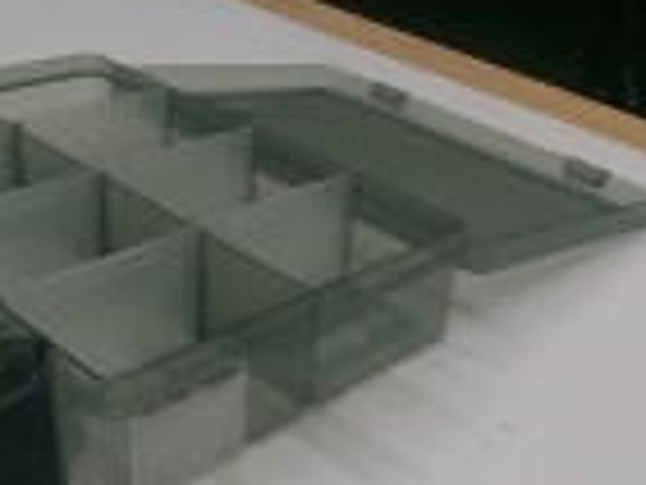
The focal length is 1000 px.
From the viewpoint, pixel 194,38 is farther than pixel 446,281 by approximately 287mm.
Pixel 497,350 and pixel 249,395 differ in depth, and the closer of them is pixel 249,395.
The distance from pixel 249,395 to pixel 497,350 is 98mm.
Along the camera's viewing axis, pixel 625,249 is 390mm out.
